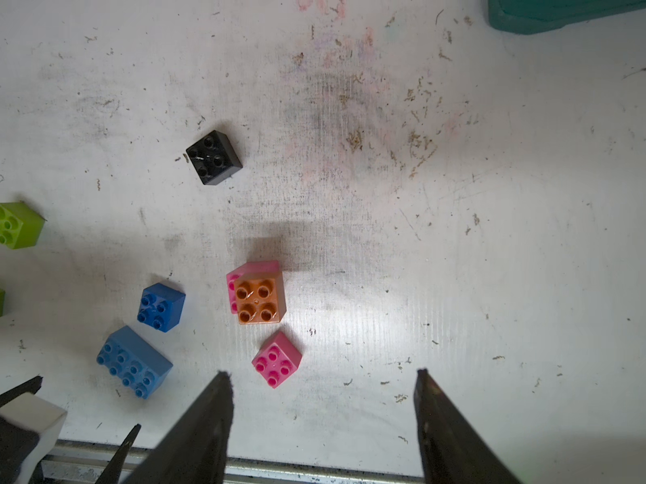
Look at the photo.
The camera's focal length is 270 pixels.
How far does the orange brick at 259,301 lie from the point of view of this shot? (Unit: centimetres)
About 19.9 cm.

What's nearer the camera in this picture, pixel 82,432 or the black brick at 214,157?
The black brick at 214,157.

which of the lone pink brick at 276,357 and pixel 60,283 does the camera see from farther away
Pixel 60,283.

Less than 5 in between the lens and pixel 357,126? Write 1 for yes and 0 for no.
0

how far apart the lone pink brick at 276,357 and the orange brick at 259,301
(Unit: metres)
About 0.072 m.

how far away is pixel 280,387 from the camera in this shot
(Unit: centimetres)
About 27.2 cm.

